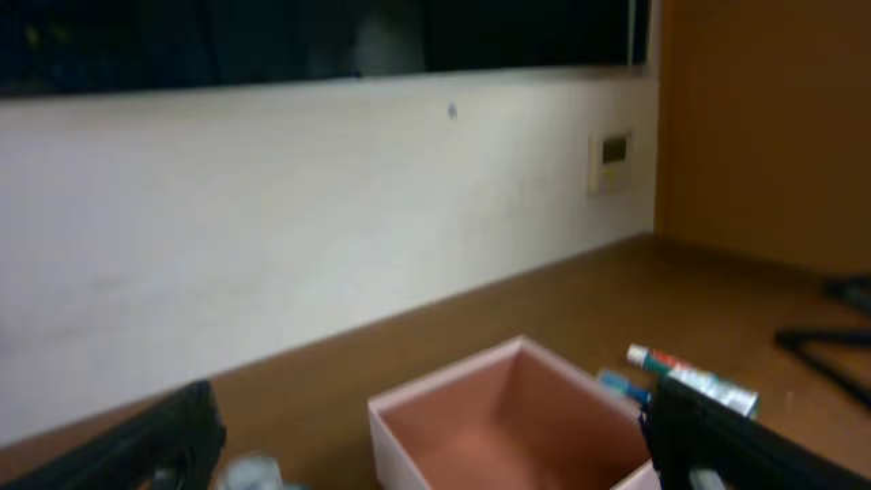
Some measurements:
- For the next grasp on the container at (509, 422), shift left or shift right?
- Right, as far as I can tell.
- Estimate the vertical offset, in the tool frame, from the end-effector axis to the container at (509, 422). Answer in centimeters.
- It's 32.5 cm down in the gripper's frame.
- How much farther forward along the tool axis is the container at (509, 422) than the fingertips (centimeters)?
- 28.8 cm more.
